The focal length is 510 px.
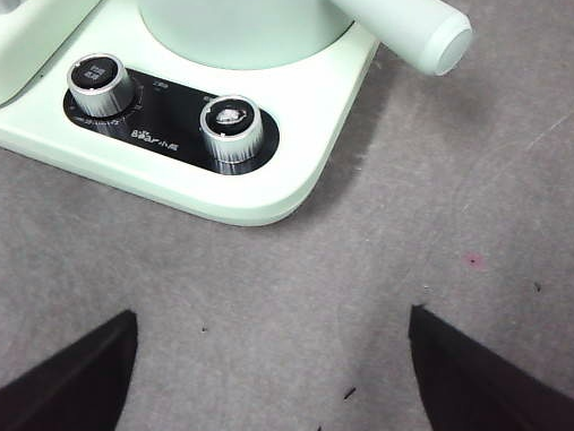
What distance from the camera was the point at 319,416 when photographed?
0.880ft

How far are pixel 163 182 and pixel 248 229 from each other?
6.9cm

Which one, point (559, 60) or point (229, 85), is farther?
point (559, 60)

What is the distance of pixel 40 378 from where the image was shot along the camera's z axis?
0.288ft

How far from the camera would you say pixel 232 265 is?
1.019ft

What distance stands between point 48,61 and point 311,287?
8.67 inches

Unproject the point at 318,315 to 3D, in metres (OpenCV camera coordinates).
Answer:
(0.018, 0.057, 0.295)

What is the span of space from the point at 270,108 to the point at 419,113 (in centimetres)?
12.4

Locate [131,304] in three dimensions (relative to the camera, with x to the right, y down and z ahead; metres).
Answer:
(-0.091, 0.053, 0.299)

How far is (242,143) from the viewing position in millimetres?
270

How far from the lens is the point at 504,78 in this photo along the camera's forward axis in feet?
1.251

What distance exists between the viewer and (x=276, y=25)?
0.289 m

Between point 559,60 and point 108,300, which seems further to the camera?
point 559,60

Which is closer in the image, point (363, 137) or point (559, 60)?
point (363, 137)

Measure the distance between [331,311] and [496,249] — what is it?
0.354ft

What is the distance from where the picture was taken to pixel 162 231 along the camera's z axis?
1.060 feet

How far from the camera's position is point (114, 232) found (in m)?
0.323
